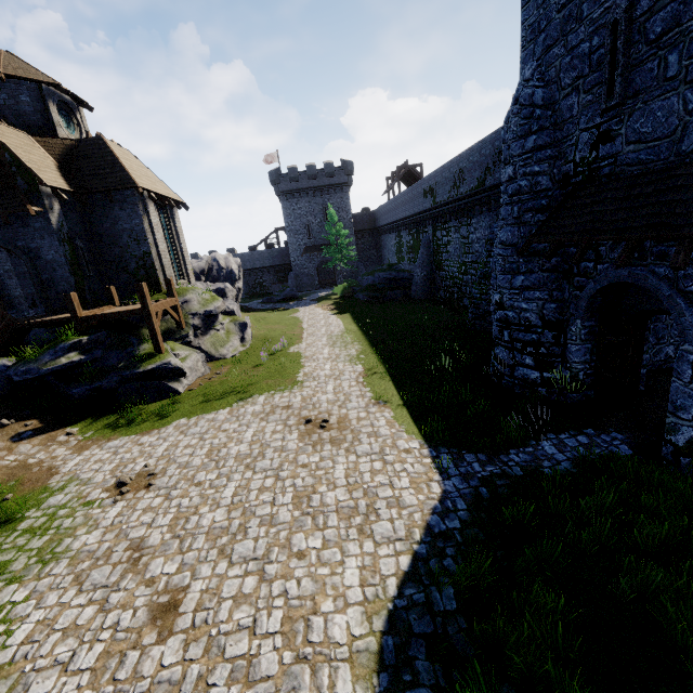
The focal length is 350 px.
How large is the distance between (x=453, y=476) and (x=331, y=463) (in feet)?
10.0

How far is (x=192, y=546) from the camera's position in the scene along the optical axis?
706cm

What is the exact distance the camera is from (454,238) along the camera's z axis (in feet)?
85.2

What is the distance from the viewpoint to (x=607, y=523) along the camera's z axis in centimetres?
633

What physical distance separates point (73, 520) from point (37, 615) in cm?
264

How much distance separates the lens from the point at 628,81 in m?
7.65

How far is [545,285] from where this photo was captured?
11.0 m

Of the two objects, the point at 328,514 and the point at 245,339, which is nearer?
the point at 328,514

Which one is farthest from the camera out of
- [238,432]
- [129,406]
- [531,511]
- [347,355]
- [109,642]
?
[347,355]

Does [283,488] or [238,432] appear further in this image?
[238,432]

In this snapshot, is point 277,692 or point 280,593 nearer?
point 277,692

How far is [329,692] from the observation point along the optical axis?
450cm

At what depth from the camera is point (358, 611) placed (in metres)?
5.50

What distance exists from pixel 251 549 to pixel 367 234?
52.7 m

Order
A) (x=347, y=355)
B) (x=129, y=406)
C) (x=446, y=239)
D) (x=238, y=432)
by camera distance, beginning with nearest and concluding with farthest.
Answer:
(x=238, y=432), (x=129, y=406), (x=347, y=355), (x=446, y=239)

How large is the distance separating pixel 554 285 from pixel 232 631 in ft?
38.6

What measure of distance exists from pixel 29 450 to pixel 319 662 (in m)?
12.2

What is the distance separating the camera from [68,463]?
1092 cm

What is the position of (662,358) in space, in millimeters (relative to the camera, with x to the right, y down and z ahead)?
(11401, 450, 12516)

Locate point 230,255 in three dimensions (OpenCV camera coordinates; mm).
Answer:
(-9821, -7720, 29234)

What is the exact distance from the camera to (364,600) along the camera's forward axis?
18.6 feet

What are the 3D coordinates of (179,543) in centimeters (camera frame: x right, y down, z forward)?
(-347, 408, 719)

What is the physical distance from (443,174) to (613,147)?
60.0 ft
